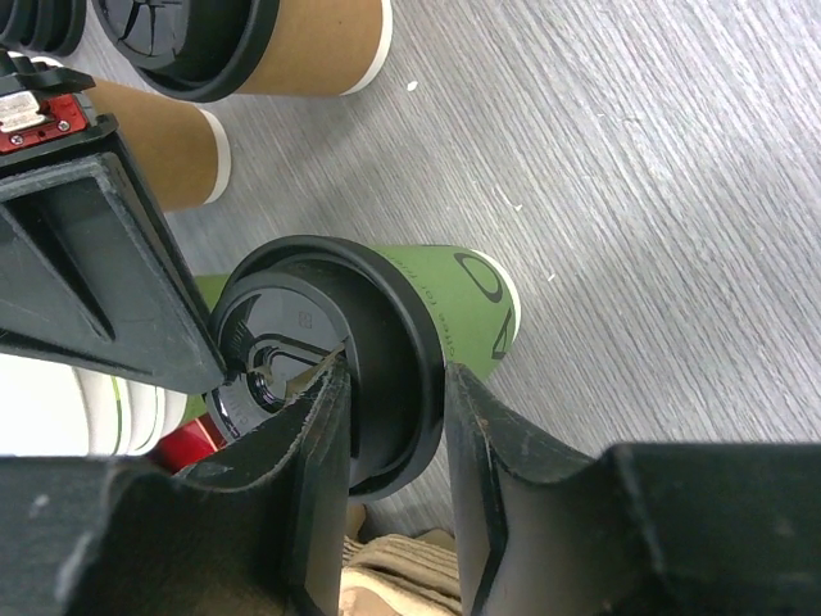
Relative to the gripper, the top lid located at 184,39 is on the left.
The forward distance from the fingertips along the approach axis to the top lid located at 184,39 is 9.4 cm.
